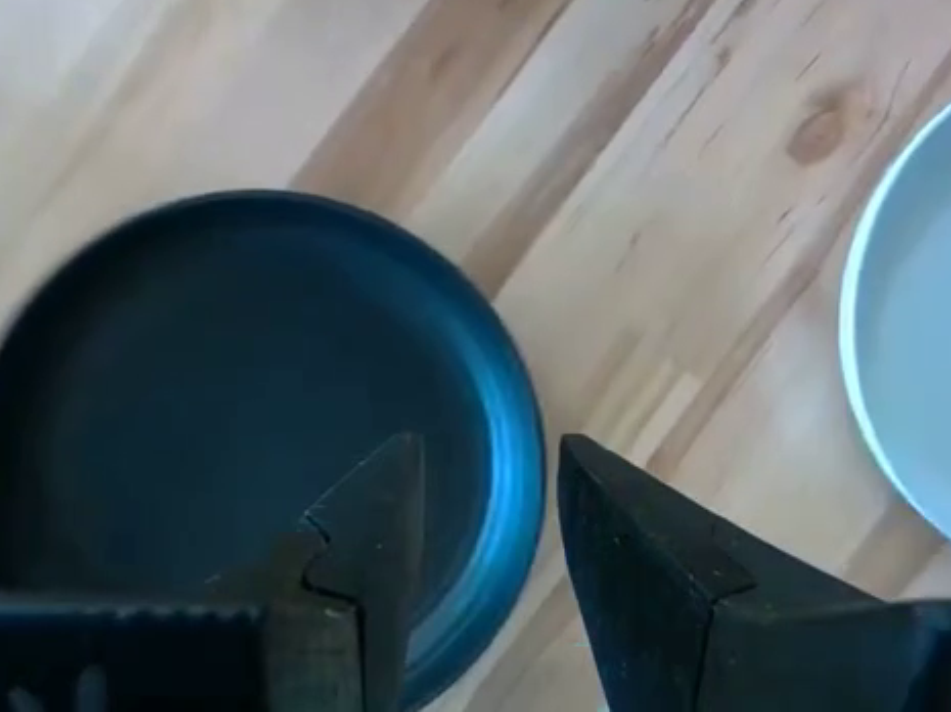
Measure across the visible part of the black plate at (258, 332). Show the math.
Actual size ≈ 19.2 cm
Opposite edges: (0, 349), (542, 499)
Size in the image = √((542 − 0)² + (499 − 349)²) = 562 px
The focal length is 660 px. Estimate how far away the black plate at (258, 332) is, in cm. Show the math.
Distance from the camera = focal length × actual size ÷ size in the image = 660 × 19.2 ÷ 562 = 22.5 cm
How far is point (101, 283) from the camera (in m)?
0.23
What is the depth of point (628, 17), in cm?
25.7
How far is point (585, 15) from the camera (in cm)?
25.6
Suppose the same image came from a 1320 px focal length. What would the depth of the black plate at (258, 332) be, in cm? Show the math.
Distance from the camera = focal length × actual size ÷ size in the image = 1320 × 19.2 ÷ 562 = 45.1 cm
